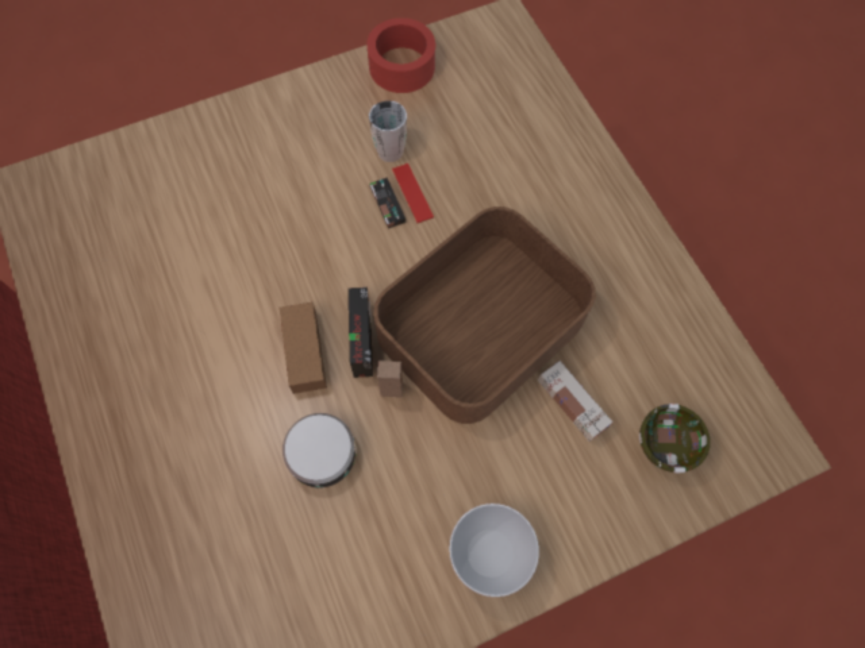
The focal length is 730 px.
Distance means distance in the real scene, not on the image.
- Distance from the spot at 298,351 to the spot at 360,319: 88 millimetres
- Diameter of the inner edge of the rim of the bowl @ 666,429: 73 millimetres
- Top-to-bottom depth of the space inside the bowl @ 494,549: 47 millimetres
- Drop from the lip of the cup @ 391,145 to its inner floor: 77 millimetres
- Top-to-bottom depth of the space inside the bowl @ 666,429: 27 millimetres
